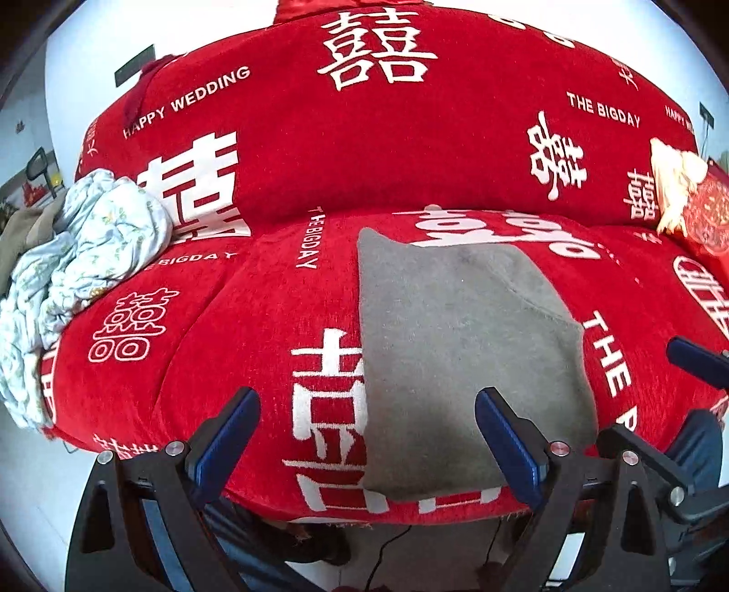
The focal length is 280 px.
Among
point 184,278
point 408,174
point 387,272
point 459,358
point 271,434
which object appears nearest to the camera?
point 459,358

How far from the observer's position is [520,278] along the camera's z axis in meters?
0.256

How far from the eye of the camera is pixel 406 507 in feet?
0.720

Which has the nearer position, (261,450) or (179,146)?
(261,450)

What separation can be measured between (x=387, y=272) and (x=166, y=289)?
1.364 ft

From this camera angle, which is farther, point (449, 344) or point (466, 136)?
point (466, 136)

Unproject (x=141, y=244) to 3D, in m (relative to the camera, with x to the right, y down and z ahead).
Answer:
(-0.523, -0.154, 0.484)

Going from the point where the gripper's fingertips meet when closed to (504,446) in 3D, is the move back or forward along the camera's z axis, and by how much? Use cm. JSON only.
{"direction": "back", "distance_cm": 5.0}

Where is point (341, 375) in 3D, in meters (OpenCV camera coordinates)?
(-0.024, 0.060, 0.260)

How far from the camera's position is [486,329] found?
8.70 inches

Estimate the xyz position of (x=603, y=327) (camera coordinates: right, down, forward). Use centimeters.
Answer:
(28.8, 2.0, 25.4)

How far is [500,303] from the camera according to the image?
236 millimetres

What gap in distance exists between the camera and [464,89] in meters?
0.432

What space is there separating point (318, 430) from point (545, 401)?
0.191 meters

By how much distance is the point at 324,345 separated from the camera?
283 millimetres

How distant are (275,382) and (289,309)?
0.099 meters

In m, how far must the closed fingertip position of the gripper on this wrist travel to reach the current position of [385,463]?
0.083

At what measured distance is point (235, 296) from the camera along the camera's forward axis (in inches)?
14.87

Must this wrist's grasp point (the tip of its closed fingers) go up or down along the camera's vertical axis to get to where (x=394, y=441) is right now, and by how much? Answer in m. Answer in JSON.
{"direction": "down", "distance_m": 0.056}

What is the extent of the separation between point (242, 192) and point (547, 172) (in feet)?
2.273

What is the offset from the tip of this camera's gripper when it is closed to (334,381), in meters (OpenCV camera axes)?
(-0.031, 0.031, 0.126)

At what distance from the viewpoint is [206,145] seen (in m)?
0.517

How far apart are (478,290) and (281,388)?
0.212 m

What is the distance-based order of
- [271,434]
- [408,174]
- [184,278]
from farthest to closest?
[408,174], [184,278], [271,434]

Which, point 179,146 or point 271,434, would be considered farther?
point 179,146

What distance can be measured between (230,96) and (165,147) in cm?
22.8

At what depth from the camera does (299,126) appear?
49.6cm
